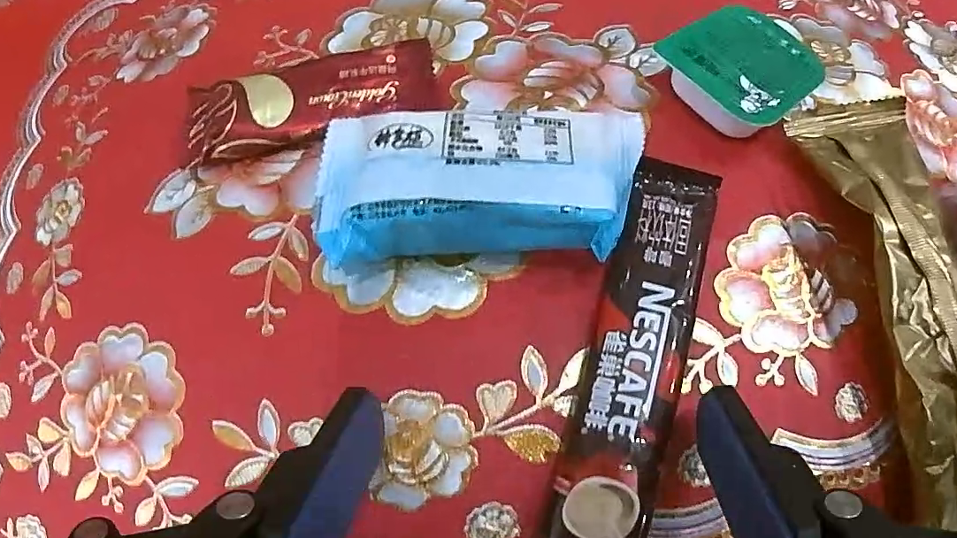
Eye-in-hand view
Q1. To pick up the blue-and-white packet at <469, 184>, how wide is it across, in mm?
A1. Just about 37 mm.

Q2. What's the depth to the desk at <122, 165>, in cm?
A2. Close to 14.9 cm.

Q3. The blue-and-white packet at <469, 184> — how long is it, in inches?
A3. Roughly 3.2 in at its longest.

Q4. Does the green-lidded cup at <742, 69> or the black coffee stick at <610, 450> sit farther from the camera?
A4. The green-lidded cup is further away.

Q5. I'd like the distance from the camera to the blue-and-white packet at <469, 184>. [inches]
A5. It's about 5.0 in away.

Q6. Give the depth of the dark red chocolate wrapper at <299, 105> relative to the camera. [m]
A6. The camera is 0.150 m from the dark red chocolate wrapper at <299, 105>.

